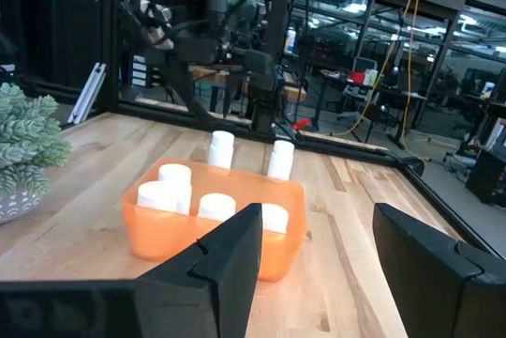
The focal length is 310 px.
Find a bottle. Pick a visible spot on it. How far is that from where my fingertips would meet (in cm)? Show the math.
Where the fingertips would meet: at (325, 220), depth ≈ 10.9 cm
Bottle: at (221, 144), depth ≈ 51.8 cm
Forward = object depth − fingertip depth = 51.8 − 10.9 = 40.9 cm
Right of the fingertips ≈ -13.6 cm
Down from the fingertips ≈ -6.0 cm
Straight-line distance = √(forward² + right² + down²) = √(40.9² + (-13.6)² + (-6.0)²) = 43.5 cm
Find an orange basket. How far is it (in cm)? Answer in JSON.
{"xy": [163, 231], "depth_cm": 29.4}
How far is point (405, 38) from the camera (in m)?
3.698
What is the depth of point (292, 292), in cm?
32.2
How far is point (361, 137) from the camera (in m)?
3.474
